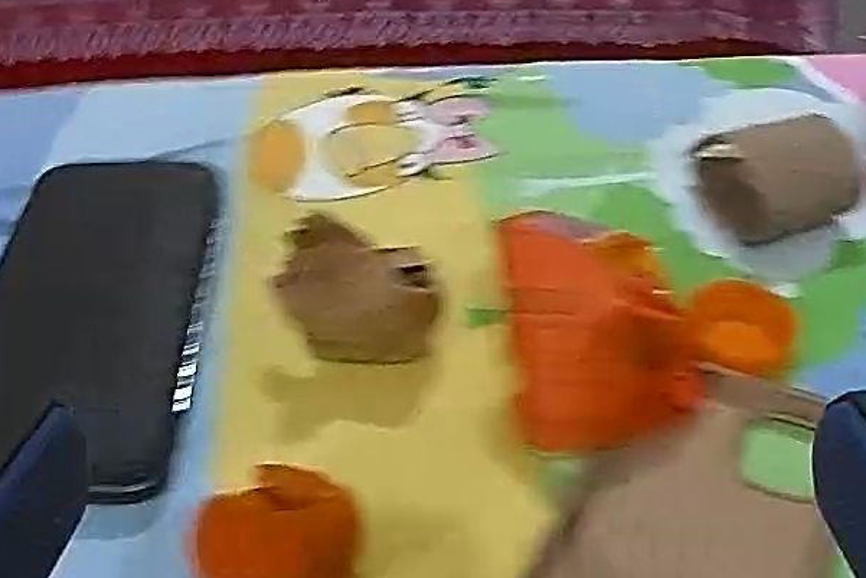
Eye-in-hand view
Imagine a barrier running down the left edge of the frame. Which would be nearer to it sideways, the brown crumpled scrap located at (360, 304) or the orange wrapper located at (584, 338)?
The brown crumpled scrap.
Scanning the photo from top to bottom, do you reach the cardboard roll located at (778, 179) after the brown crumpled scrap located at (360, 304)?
No.
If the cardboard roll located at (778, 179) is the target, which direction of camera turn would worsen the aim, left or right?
Left.
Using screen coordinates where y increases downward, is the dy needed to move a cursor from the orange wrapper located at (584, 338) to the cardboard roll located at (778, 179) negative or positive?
Negative.
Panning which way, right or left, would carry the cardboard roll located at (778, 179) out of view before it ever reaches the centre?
Left.
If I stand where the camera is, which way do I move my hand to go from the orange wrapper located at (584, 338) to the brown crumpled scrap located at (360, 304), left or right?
Left.
